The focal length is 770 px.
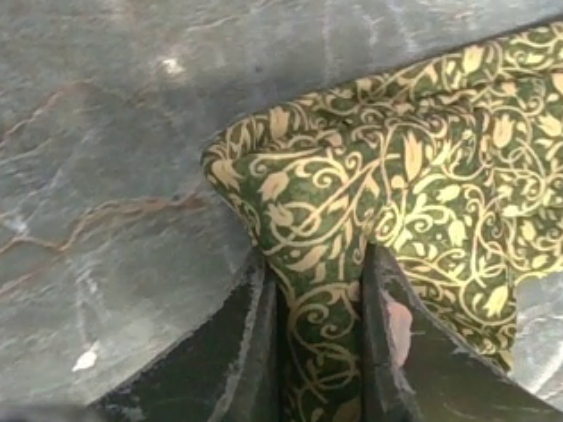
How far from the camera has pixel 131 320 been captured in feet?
0.560

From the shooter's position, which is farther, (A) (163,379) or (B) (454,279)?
(B) (454,279)

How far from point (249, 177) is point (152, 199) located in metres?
0.050

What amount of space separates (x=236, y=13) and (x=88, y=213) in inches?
2.05

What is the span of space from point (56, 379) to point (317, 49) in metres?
0.091

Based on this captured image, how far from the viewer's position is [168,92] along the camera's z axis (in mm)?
162

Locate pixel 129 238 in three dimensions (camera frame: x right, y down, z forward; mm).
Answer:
(-32, 6, 166)

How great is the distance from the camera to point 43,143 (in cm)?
15.4

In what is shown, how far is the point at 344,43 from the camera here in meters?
0.175

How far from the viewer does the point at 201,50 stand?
0.532 feet

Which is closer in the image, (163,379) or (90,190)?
(163,379)

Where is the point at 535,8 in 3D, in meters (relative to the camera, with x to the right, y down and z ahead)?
(0.066, -0.053, 0.194)

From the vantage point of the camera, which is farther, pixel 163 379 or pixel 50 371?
pixel 50 371

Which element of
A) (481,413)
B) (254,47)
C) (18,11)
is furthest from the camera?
(254,47)

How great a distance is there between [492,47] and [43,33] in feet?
0.344

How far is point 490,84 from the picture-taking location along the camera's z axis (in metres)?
0.188

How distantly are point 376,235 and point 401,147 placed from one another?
1.6cm

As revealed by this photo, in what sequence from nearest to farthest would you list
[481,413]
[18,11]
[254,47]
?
[481,413]
[18,11]
[254,47]

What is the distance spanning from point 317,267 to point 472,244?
50mm

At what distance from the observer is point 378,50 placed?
0.587 ft

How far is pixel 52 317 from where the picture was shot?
0.163 meters

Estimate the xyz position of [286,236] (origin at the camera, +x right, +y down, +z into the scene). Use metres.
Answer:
(0.001, 0.004, 0.121)

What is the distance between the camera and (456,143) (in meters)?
0.145
